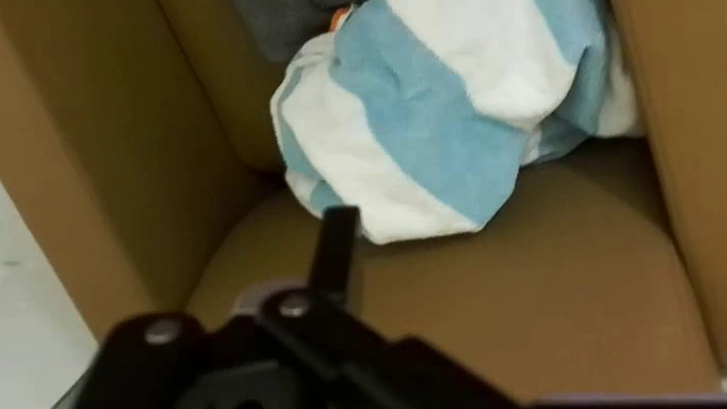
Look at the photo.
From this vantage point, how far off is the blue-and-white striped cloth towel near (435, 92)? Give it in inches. 25.5
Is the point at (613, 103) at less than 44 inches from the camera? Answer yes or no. yes
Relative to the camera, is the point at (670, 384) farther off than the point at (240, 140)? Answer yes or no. no
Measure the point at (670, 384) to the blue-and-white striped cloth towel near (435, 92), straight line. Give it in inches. 11.9
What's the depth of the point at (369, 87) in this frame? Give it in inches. 25.8
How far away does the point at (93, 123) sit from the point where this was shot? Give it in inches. 32.3
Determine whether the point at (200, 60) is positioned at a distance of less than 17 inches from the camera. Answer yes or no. no
